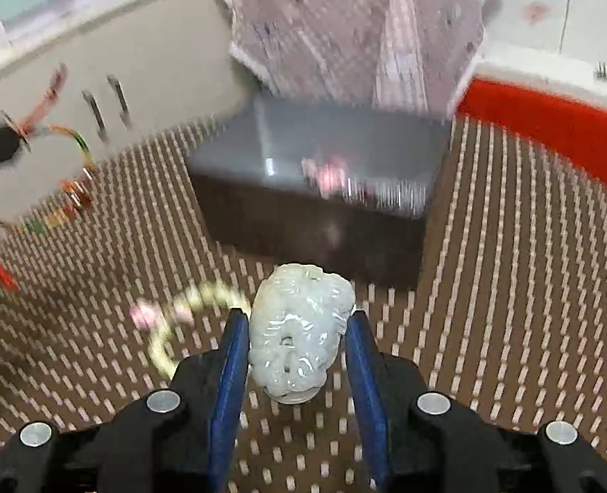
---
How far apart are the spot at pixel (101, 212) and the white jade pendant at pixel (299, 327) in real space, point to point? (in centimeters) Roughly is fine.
Approx. 27cm
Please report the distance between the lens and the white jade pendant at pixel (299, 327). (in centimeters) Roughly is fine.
Approx. 12cm
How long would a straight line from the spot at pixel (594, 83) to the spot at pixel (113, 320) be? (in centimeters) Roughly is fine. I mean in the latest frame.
Approx. 144cm
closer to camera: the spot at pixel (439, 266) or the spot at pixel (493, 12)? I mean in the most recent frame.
The spot at pixel (439, 266)
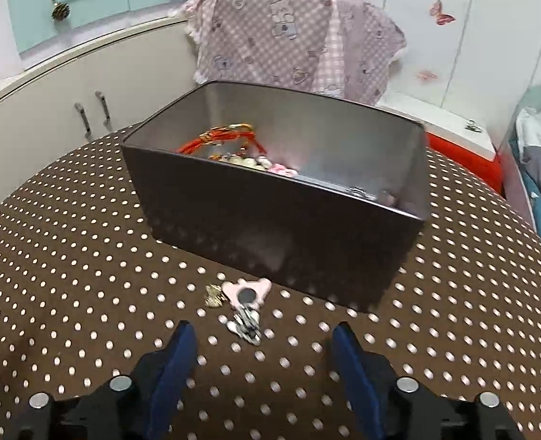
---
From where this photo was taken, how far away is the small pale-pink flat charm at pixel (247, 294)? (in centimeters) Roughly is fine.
Approx. 14cm
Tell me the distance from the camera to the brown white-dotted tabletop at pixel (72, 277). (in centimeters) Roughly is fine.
Approx. 15cm
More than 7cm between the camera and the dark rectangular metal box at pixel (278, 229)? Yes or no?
Yes
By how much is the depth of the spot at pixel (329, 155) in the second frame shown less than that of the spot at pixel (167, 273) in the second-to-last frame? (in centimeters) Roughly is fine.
8cm
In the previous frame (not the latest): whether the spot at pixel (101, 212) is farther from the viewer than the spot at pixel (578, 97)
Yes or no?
No
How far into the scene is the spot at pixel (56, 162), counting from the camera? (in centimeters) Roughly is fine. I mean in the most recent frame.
Approx. 24cm
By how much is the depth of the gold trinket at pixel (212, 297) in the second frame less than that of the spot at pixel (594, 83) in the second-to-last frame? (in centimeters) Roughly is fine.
92cm
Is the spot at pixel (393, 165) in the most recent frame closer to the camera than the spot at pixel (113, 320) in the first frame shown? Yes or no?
Yes
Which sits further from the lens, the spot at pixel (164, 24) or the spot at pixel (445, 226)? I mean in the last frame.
The spot at pixel (164, 24)
